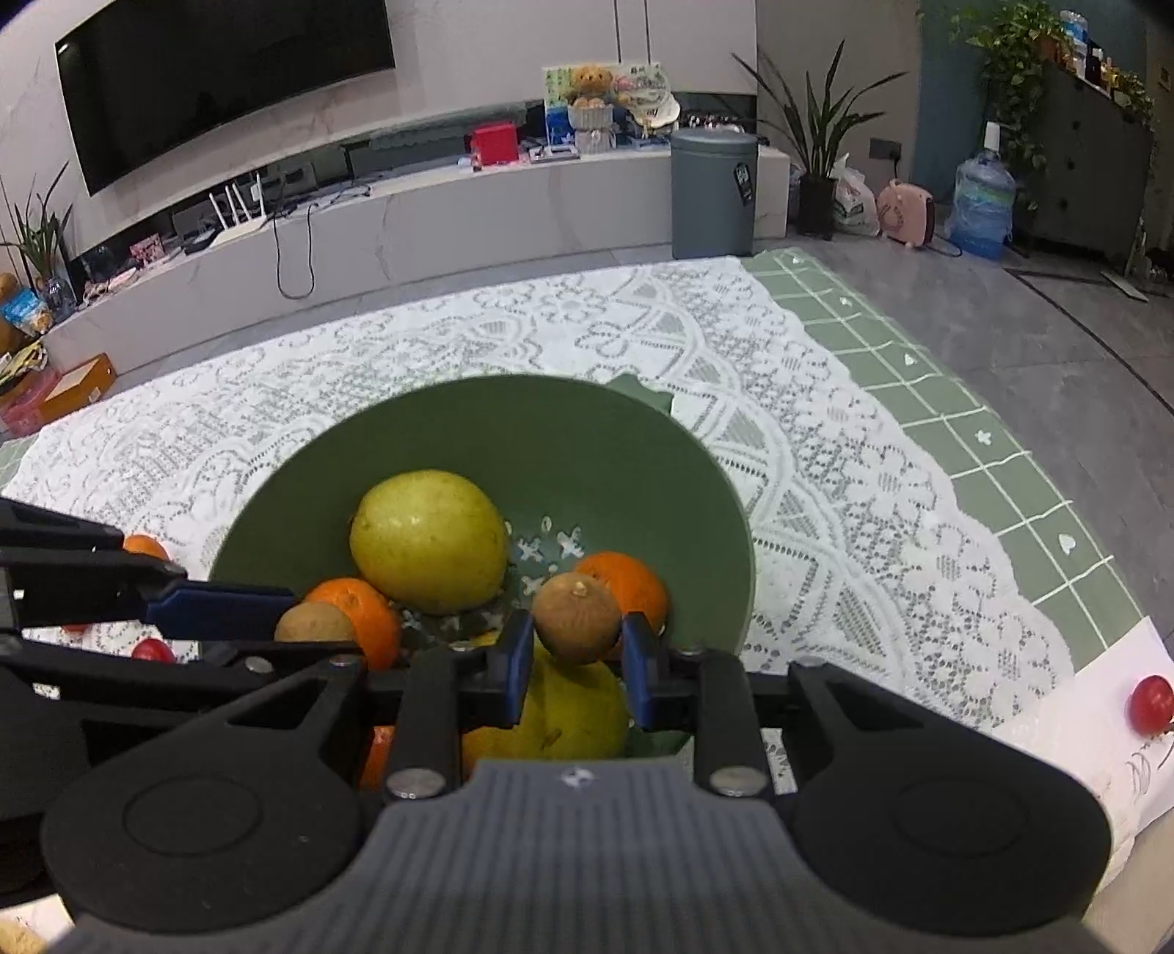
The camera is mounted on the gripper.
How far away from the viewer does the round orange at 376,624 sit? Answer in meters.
0.206m
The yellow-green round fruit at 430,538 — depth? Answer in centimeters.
21.6cm
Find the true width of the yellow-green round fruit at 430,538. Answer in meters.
0.069m
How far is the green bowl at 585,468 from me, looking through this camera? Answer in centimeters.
25.5cm
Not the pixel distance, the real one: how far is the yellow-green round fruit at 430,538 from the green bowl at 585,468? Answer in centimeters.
8.0cm
